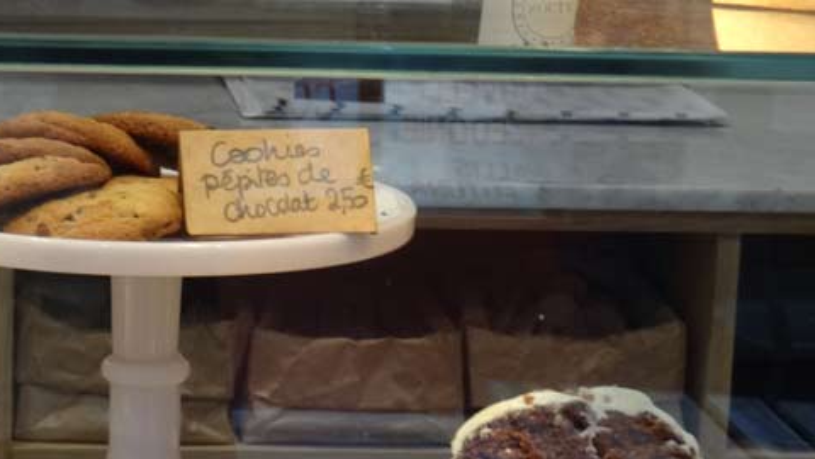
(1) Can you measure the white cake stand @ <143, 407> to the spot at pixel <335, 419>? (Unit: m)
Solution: 0.12 metres.
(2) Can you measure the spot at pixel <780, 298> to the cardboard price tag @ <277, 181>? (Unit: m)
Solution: 0.26 metres.
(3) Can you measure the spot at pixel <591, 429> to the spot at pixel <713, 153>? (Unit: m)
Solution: 0.16 metres.
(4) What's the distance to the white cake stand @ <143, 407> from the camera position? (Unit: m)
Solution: 1.52 metres.
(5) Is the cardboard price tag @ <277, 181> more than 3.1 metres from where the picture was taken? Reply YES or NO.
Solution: NO.
